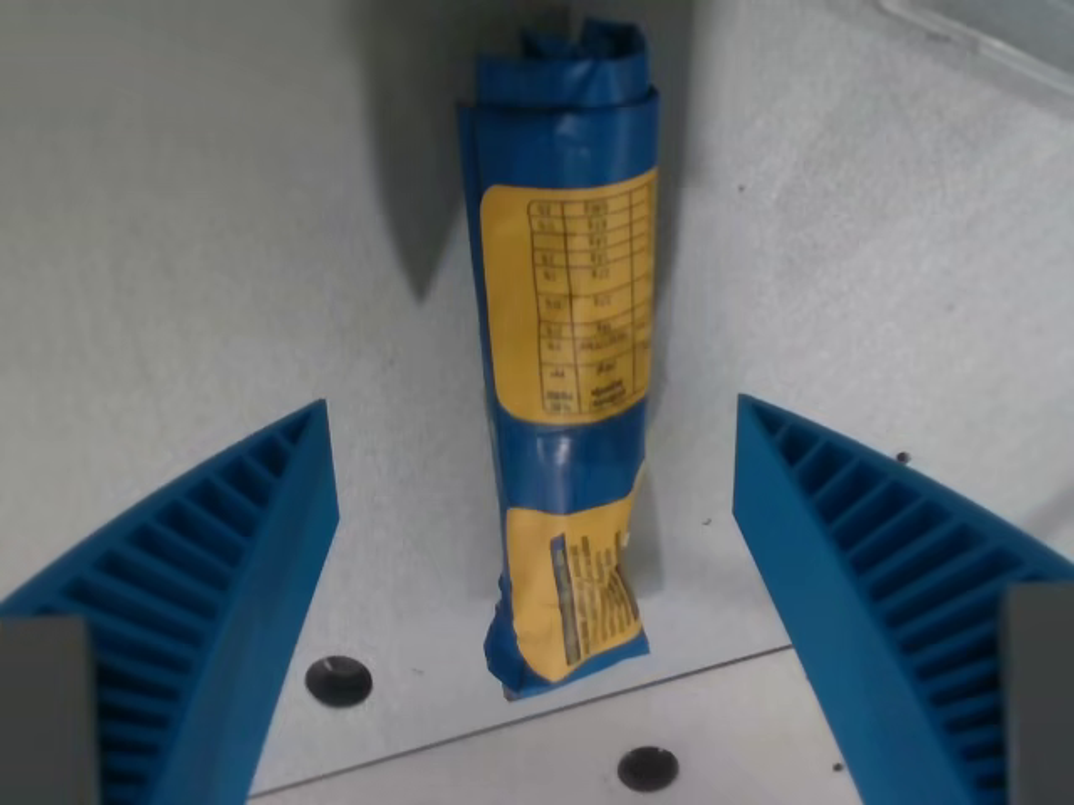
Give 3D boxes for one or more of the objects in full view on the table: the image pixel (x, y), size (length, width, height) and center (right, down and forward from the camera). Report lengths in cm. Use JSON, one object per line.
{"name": "blue plastic wrapped package", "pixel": [559, 140], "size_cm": [14.6, 3.7, 3.4], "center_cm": [0.5, -0.3, 22.2]}

